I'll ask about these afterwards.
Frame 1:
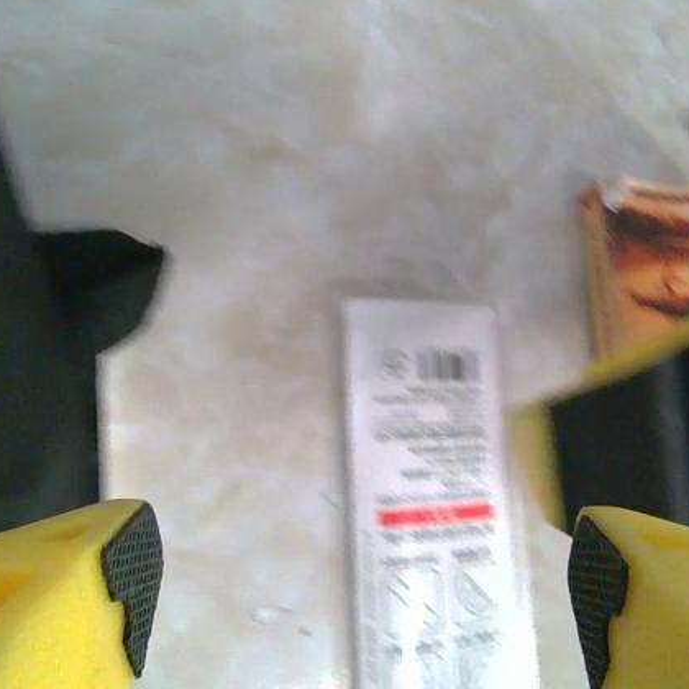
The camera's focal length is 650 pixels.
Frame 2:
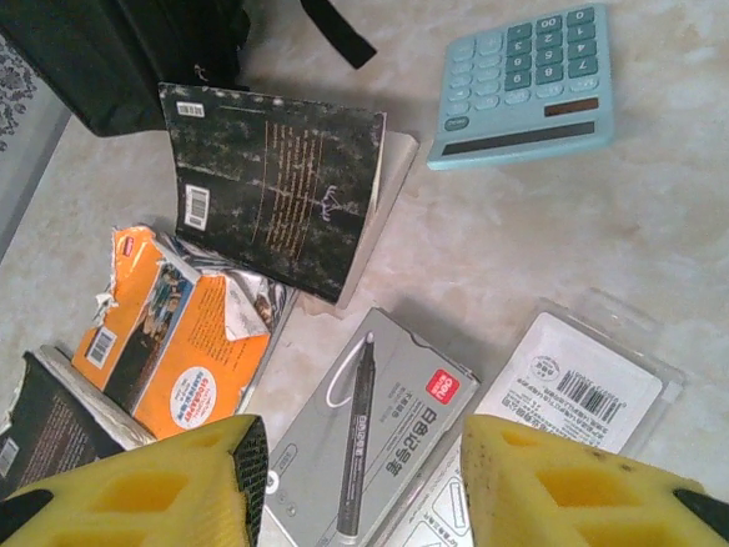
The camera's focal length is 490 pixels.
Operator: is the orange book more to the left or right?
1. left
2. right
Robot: 1
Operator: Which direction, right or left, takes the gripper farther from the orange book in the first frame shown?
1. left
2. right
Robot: 1
